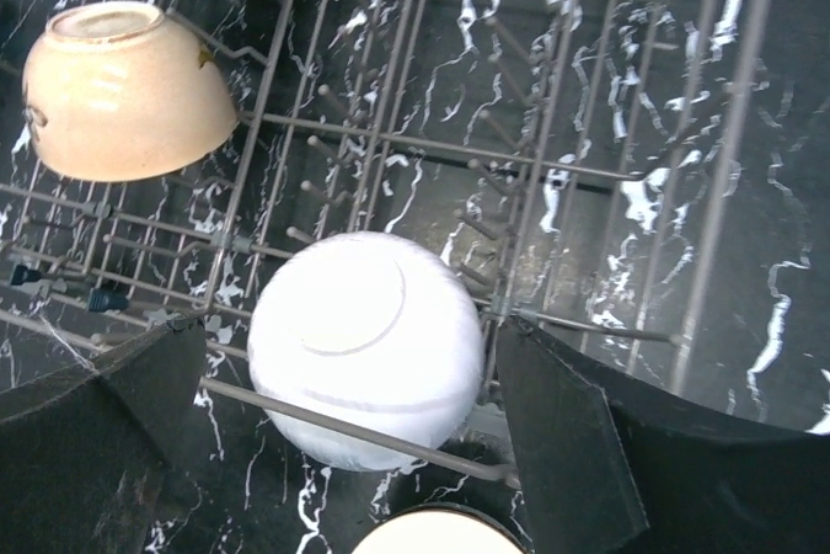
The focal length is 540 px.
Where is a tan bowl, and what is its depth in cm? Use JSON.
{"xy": [126, 92], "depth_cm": 26.7}
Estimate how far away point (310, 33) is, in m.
0.392
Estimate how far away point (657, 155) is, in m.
0.333
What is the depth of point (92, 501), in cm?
8.9
